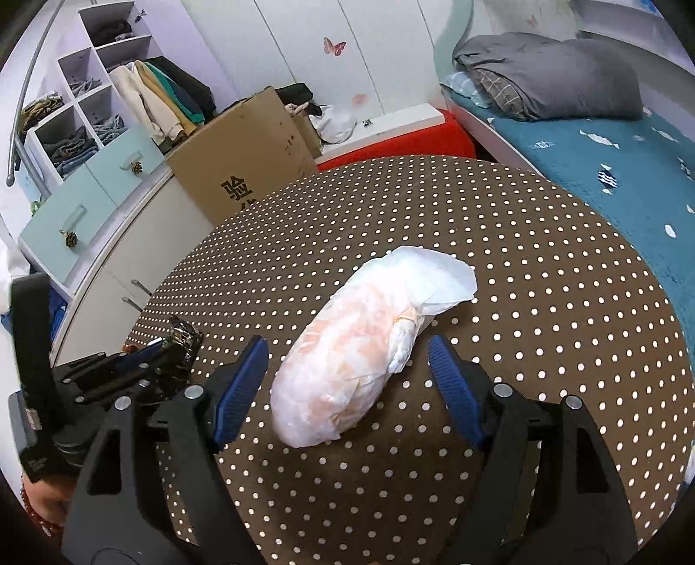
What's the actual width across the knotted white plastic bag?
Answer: 0.044 m
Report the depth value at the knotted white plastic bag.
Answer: 0.105 m
